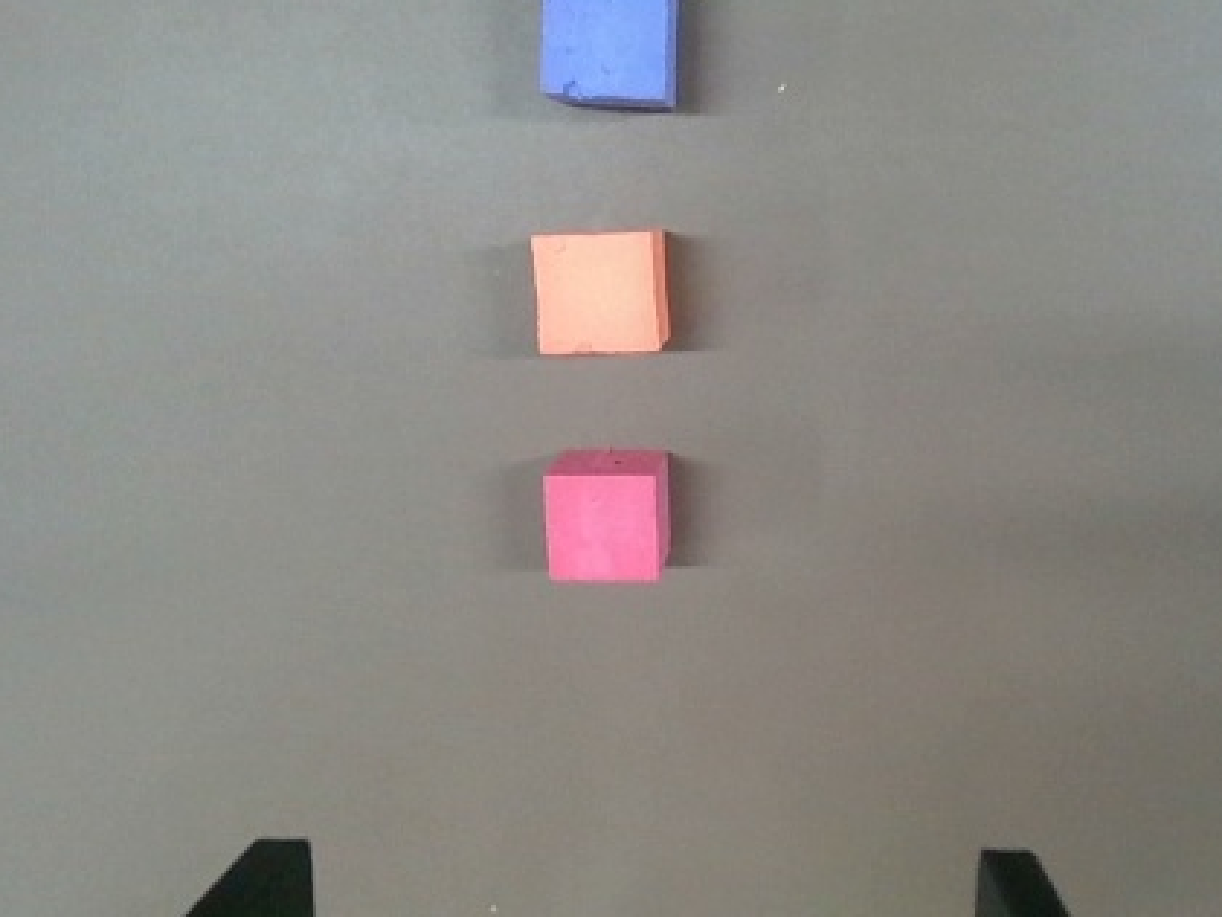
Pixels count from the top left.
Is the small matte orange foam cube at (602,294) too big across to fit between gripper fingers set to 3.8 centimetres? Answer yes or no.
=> yes
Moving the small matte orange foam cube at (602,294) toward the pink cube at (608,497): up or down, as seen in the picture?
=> down
